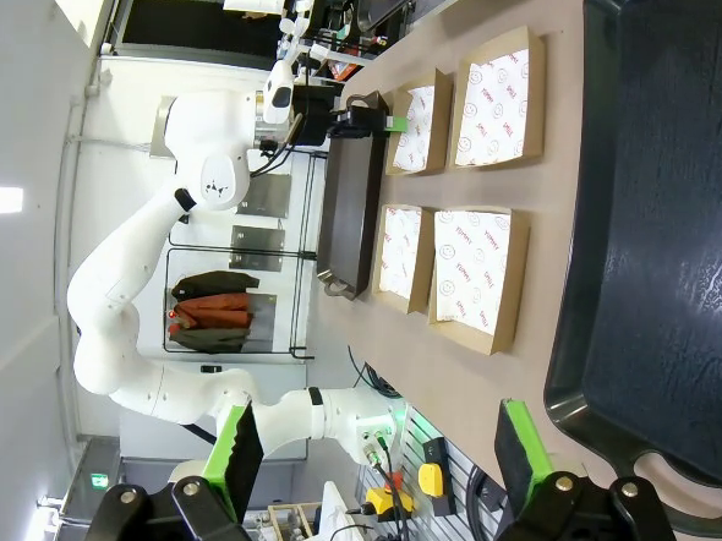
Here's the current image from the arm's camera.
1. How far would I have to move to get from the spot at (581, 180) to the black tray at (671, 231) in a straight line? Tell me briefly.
The distance from the spot at (581, 180) to the black tray at (671, 231) is 8.5 centimetres.
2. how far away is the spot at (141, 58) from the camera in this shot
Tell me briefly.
The distance between the lens and the spot at (141, 58) is 359.1 centimetres.
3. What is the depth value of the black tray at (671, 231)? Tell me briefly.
The black tray at (671, 231) sits 26.0 centimetres from the camera.
